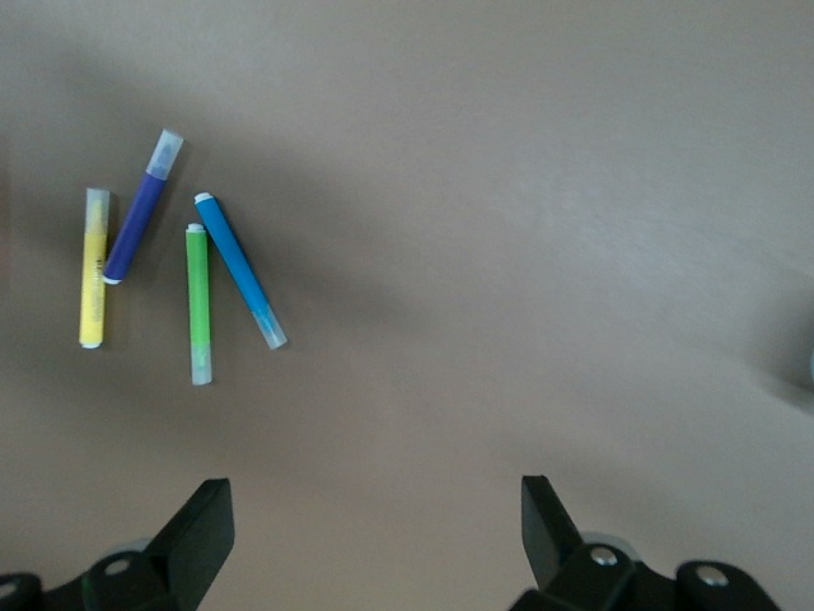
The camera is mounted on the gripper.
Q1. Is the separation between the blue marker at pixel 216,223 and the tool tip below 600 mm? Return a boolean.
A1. true

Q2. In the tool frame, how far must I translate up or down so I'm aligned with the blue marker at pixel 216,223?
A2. 98 mm up

